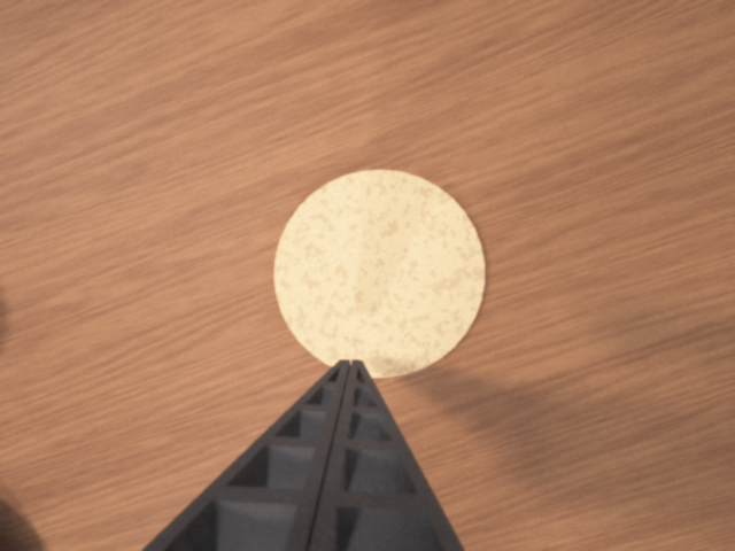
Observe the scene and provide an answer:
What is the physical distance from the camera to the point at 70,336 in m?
0.15

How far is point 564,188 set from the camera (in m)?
0.14

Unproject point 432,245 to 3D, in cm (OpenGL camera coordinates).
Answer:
(3.1, 1.5, -14.0)

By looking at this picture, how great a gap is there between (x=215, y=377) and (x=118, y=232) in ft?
0.28

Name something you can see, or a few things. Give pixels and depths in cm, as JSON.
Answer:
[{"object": "coaster", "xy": [379, 272], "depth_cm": 14.2}]

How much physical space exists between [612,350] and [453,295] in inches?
3.56

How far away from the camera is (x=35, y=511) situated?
16.7cm

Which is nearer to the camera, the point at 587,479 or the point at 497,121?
the point at 497,121

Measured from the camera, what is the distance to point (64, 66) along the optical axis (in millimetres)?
133

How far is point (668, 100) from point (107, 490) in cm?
35.1

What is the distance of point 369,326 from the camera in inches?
5.75

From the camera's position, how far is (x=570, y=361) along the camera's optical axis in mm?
152

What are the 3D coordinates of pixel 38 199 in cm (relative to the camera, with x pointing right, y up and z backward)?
(-16.0, 3.7, -14.2)

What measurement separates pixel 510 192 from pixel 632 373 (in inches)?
4.58

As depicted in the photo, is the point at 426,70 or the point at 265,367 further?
the point at 265,367

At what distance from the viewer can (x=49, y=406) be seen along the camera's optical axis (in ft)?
0.52

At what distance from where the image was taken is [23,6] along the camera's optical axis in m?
0.13
